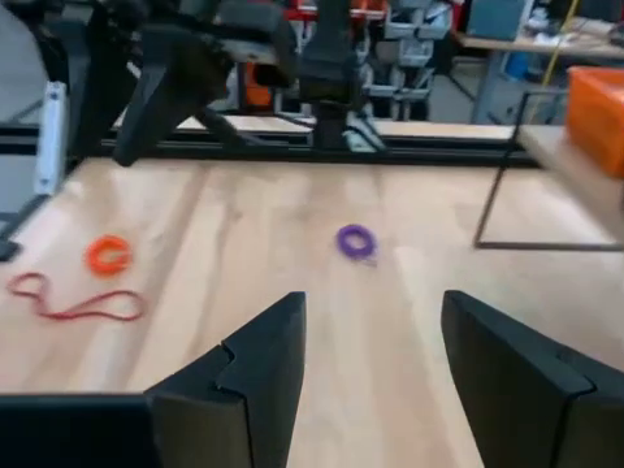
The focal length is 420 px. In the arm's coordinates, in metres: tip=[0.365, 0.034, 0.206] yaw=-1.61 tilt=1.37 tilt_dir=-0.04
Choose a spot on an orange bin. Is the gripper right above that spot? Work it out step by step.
Orange bin: at (603, 117)
Spot straight below the gripper: below the picture
Error right in the picture ≈ 0.196 m
Error up in the picture ≈ 0.238 m
Picture right, in the arm's axes = (cos(yaw), sin(yaw)) = (cos(-1.61), sin(-1.61)) = (-0.039, -0.999)
Picture up, in the arm's axes = (-sin(yaw), cos(yaw)) = (0.999, -0.039)
Move = error right * picture right + error up * picture up = 0.196 * (-0.039, -0.999) + 0.238 * (0.999, -0.039) = (0.230, -0.205) m
Target = tip + move = (0.365, 0.034) + (0.230, -0.205) = (0.595, -0.171) m
Distance to move = sqrt(0.230^2 + (-0.205)^2) = 0.308 m
Lined up (within 0.02 m)? 0.308 >= 0.02, so no
